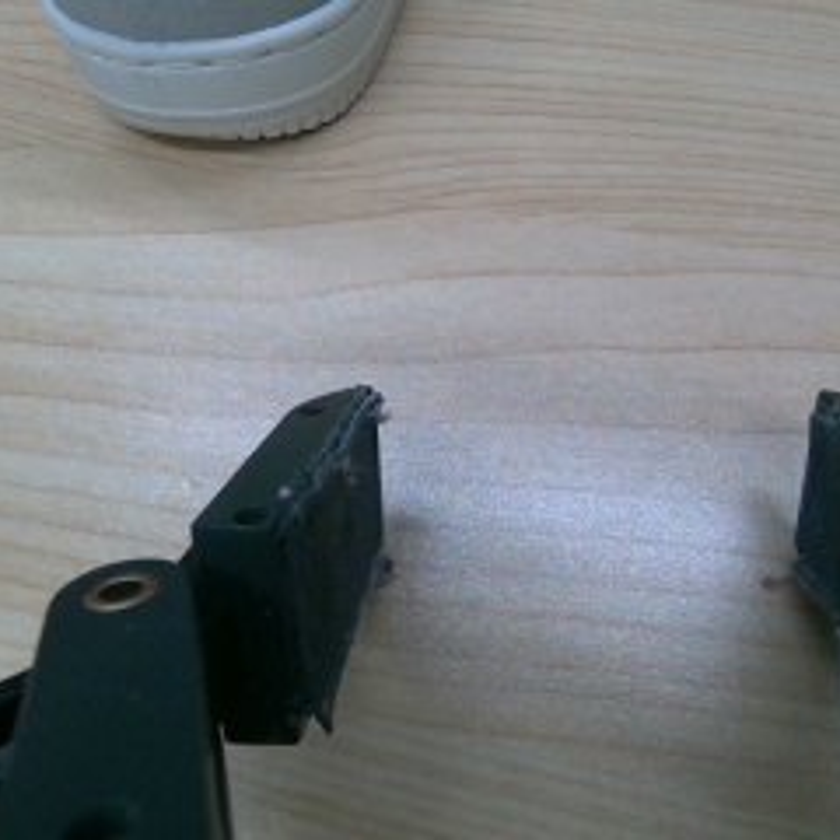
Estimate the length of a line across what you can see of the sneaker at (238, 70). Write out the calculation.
Physical span ≈ 5.1 cm
Edges: (82, 70), (376, 70)
Apparent span = 376 - 82 = 294 px
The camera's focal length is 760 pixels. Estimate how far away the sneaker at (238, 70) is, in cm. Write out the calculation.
Distance from the camera = focal length · physical span / apparent span = 760 · 5.1 / 294 = 13.2 cm
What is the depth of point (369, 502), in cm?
8.7
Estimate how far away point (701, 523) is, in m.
0.110
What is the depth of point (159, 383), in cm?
12.0
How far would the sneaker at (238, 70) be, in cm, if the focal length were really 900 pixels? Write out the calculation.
Distance from the camera = focal length · physical span / apparent span = 900 · 5.1 / 294 = 15.6 cm
